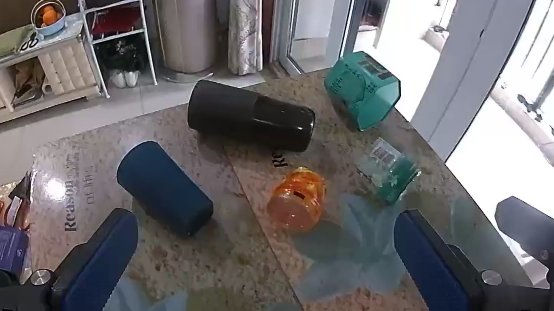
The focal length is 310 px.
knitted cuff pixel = Can't see any knitted cuff
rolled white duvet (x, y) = Not in view
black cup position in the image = (251, 115)
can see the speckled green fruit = NO
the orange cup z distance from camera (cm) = 32.7
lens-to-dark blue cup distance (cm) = 32.9
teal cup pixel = (360, 98)
